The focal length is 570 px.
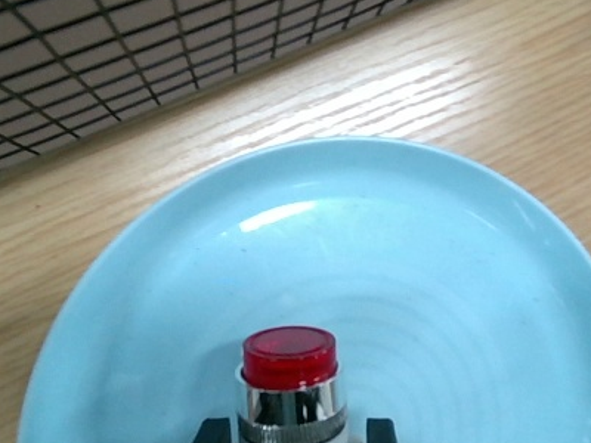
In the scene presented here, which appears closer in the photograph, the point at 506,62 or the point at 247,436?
the point at 247,436

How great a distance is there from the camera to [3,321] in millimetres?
165

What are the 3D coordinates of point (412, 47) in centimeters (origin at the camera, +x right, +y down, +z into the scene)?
(3.7, -5.4, 17.9)

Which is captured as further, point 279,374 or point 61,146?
point 61,146

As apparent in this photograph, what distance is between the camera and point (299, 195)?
16.8 centimetres

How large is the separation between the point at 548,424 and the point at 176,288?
4.81 inches

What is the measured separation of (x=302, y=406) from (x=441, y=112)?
10.1cm

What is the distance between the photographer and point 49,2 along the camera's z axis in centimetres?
31.4

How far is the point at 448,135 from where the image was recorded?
0.586 feet

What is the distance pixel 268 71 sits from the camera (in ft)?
0.57

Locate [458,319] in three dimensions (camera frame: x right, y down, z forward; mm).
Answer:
(50, 30, 172)

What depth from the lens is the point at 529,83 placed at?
182mm

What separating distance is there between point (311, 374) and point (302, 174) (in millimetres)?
59

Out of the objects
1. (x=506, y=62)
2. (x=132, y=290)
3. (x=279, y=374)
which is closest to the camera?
(x=279, y=374)

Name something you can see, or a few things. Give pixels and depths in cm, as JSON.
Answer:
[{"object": "red button", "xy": [290, 384], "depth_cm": 13.2}]

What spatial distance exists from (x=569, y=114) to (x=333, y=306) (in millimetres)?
101

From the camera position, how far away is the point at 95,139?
170 mm

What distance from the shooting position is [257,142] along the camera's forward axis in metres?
0.17
